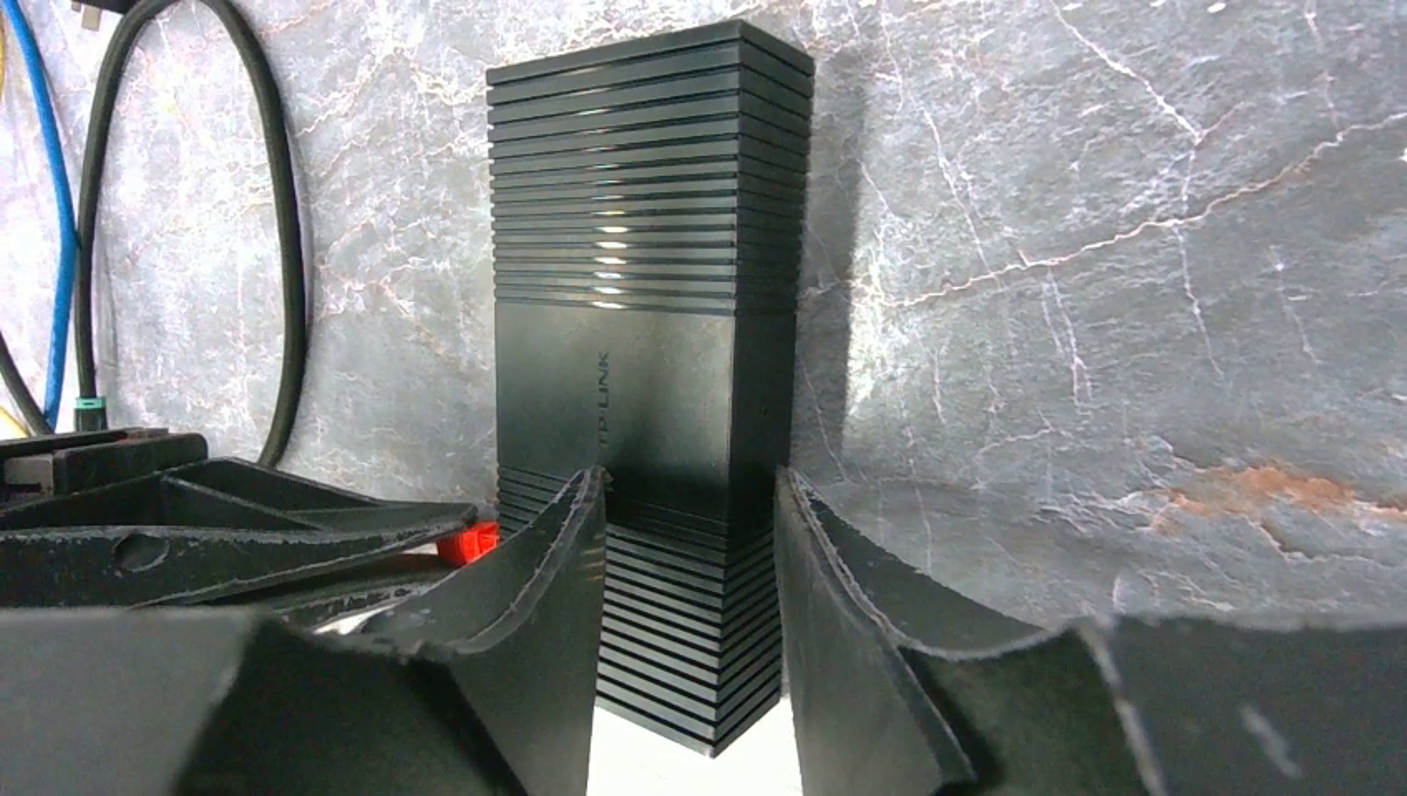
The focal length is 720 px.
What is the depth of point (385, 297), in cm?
23.1
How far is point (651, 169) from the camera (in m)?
0.133
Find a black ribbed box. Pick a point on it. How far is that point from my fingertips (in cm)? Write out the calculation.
Where the fingertips would meet: at (694, 483), depth ≈ 14.9 cm
Black ribbed box: at (652, 128), depth ≈ 13.2 cm
Forward = object depth - fingertip depth = 13.2 - 14.9 = -1.7 cm
Right of the fingertips ≈ -0.8 cm
Down from the fingertips ≈ -6.7 cm
Straight-line distance = sqrt(forward^2 + right^2 + down^2) = sqrt((-1.7)^2 + (-0.8)^2 + (-6.7)^2) = 7.0 cm
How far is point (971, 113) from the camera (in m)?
0.128
